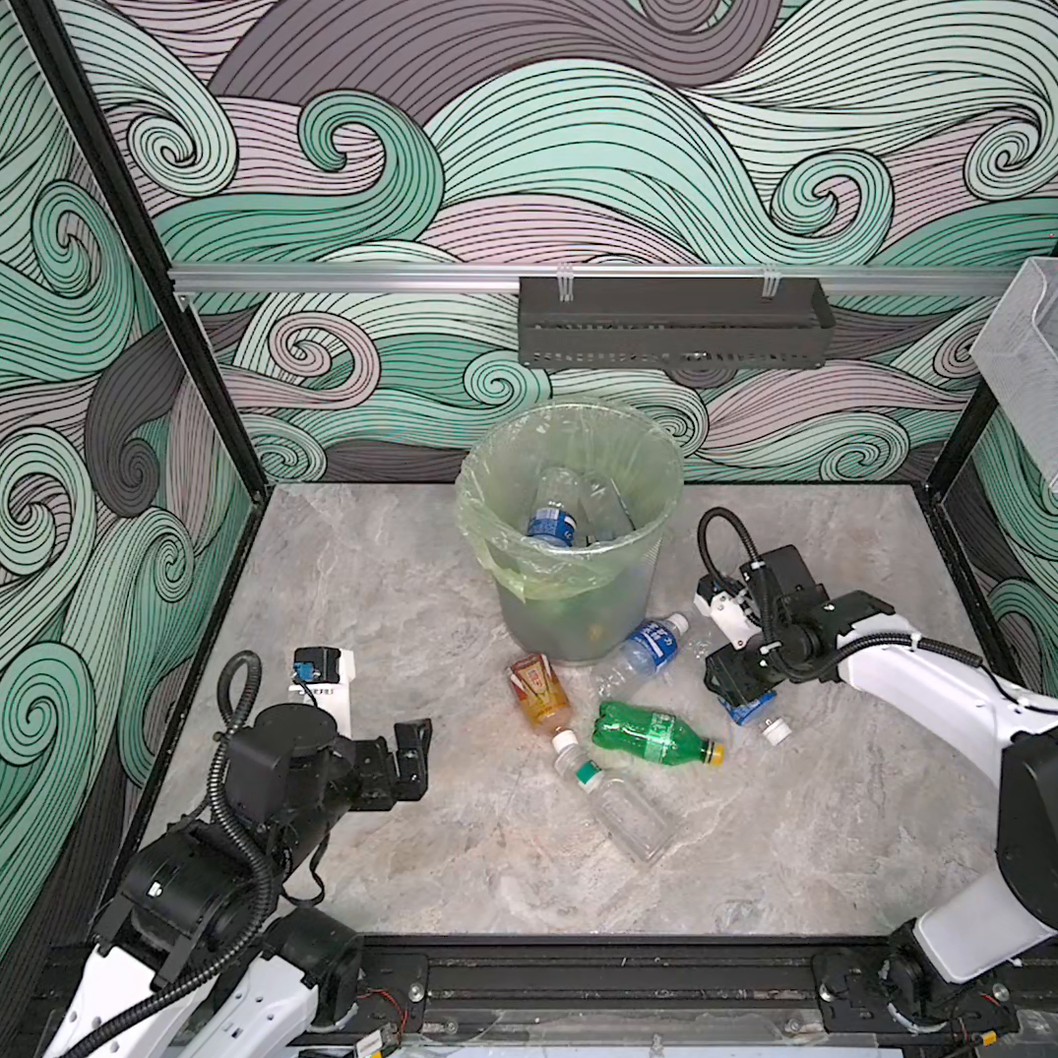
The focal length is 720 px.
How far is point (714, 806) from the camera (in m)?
0.88
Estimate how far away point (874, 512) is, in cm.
119.5
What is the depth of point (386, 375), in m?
1.11
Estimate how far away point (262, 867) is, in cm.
47.4
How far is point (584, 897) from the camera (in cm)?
81.5
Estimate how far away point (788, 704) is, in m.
0.97
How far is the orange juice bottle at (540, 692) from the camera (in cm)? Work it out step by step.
Actual size ≈ 10.2 cm
Edge pixels: (521, 657), (560, 726)
Apparent size = √((560 - 521)² + (726 - 657)²) = 79 px
Distance = focal length × actual size / apparent size = 720 × 10.2 / 79 = 93.0 cm
